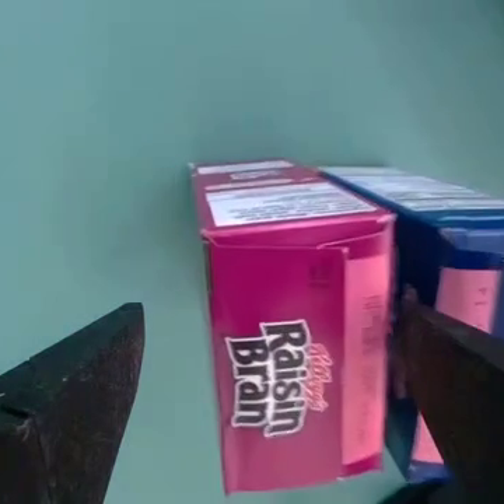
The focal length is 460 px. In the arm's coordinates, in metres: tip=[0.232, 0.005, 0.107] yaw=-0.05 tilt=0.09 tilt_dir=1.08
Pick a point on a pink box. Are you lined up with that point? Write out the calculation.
Pink box: at (293, 315)
Going straight down, the gripper lands at: (280, 318)
Offset right in the picture: about 0.003 m
Offset up in the picture: about 0.001 m
Picture right, in the arm's axes = (cos(yaw), sin(yaw)) = (cos(-0.05), sin(-0.05)) = (0.999, -0.050)
Picture up, in the arm's axes = (-sin(yaw), cos(yaw)) = (0.050, 0.999)
Move = offset right * picture right + offset up * picture up = 0.003 * (0.999, -0.050) + 0.001 * (0.050, 0.999) = (0.003, 0.001) m
Target = tip + move = (0.232, 0.005) + (0.003, 0.001) = (0.235, 0.006) m
Distance to move = sqrt(0.003^2 + 0.001^2) = 0.003 m
Lined up (within 0.02 m)? 0.003 < 0.02, so yes
